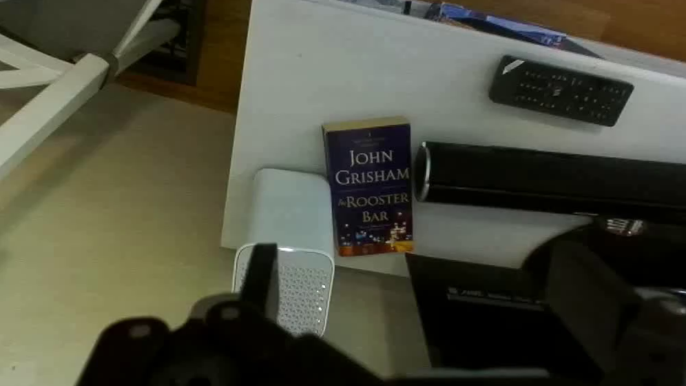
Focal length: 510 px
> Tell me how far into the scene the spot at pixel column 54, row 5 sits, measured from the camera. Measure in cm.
76.2
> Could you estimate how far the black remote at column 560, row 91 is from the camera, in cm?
61.3
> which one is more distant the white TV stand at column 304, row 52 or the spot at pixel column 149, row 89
spot at pixel column 149, row 89
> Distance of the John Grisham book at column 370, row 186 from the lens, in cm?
67.1
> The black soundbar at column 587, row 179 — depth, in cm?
63.2
